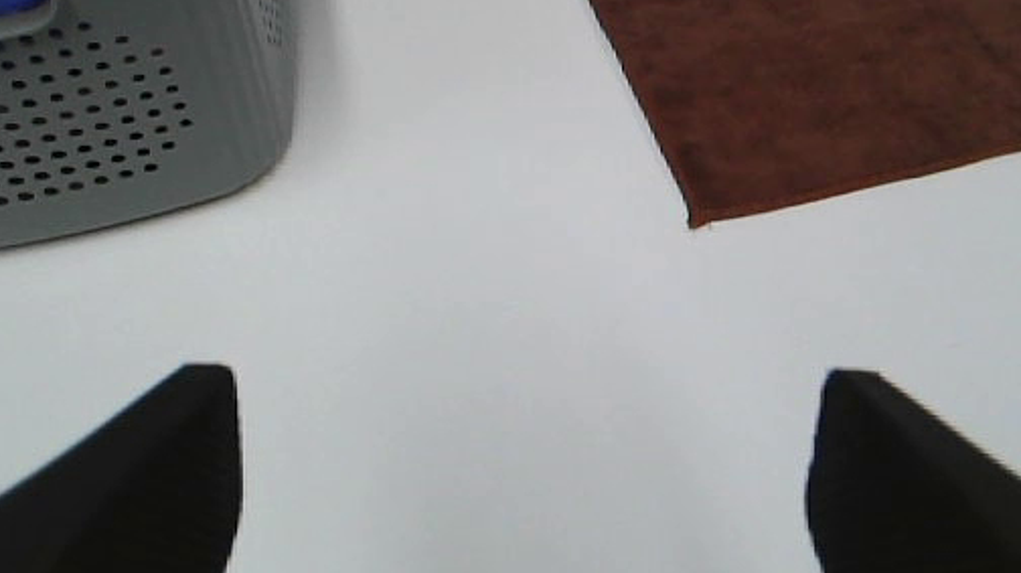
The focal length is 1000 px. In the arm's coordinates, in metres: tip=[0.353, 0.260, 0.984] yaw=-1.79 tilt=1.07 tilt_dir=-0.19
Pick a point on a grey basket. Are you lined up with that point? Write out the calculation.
Grey basket: at (71, 39)
Spot straight below the gripper: below the image
Offset right in the image ≈ -0.176 m
Offset up in the image ≈ 0.231 m
Image right, in the arm's axes = (cos(yaw), sin(yaw)) = (cos(-1.79), sin(-1.79)) = (-0.217, -0.976)
Image up, in the arm's axes = (-sin(yaw), cos(yaw)) = (0.976, -0.217)
Move = offset right × image right + offset up × image up = -0.176 × (-0.217, -0.976) + 0.231 × (0.976, -0.217) = (0.264, 0.122) m
New position = tip + move = (0.353, 0.260) + (0.264, 0.122) = (0.617, 0.382) m
Distance to move = √(0.264² + 0.122²) = 0.291 m
Lined up (within 0.02 m)? 0.291 ≥ 0.02, so no
